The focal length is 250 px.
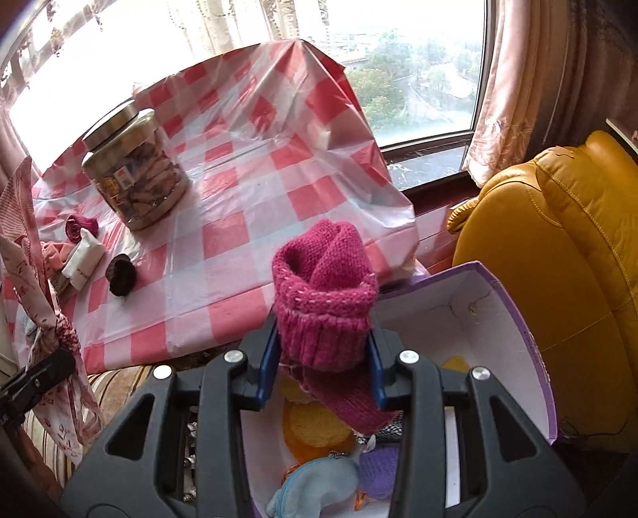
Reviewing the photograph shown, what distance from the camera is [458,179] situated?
107.4 centimetres

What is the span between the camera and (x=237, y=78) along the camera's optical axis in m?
0.448

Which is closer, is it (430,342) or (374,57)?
(430,342)

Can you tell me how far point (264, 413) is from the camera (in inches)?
9.96

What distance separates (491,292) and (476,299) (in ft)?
0.105

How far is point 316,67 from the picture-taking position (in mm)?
262

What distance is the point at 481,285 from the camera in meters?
0.238

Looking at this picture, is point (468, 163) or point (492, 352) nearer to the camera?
point (492, 352)

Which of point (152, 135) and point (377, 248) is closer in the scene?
point (377, 248)

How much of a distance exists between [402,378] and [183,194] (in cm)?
37.5

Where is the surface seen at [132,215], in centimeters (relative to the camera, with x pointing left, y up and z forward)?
(27.5, 4.7, 27.3)

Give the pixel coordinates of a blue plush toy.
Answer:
(315, 482)

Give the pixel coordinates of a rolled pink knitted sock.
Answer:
(322,286)

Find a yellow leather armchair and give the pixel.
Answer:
[559, 247]

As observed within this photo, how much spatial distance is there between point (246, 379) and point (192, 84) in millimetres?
663

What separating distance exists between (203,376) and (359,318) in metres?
0.059

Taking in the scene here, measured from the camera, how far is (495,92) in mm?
621

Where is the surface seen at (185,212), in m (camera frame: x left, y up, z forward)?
(0.191, 0.049, 0.300)

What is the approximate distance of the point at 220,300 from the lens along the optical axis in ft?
0.698

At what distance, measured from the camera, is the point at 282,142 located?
358 mm
